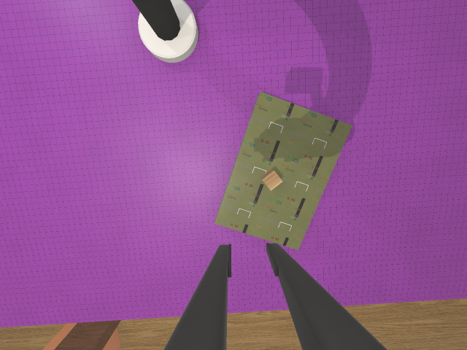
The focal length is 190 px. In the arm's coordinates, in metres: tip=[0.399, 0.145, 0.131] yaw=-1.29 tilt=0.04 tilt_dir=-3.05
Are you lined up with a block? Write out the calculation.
Block: at (271, 179)
Where the gripper would land: (238, 183)
Offset right in the image ≈ 0.051 m
Offset up in the image ≈ 0.009 m
Image right, in the arm's axes = (cos(yaw), sin(yaw)) = (cos(-1.29), sin(-1.29)) = (0.277, -0.961)
Image up, in the arm's axes = (-sin(yaw), cos(yaw)) = (0.961, 0.277)
Move = offset right * image right + offset up * image up = 0.051 * (0.277, -0.961) + 0.009 * (0.961, 0.277) = (0.023, -0.047) m
Goal = tip + move = (0.399, 0.145) + (0.023, -0.047) = (0.422, 0.098) m
Distance to move = sqrt(0.023^2 + (-0.047)^2) = 0.052 m
Lined up (within 0.02 m)? 0.052 >= 0.02, so no
